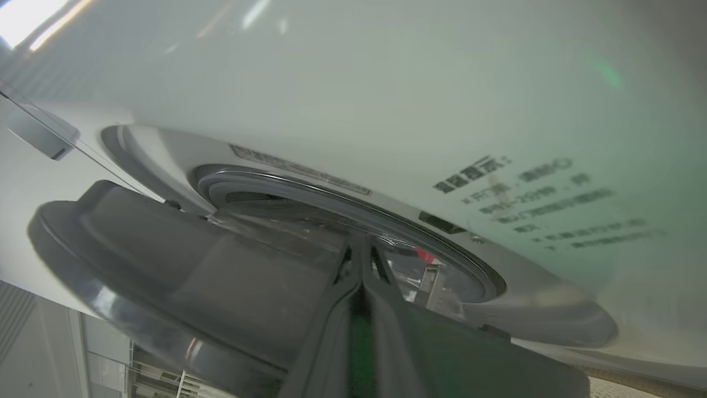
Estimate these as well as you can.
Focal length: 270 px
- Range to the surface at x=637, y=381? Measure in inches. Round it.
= 11
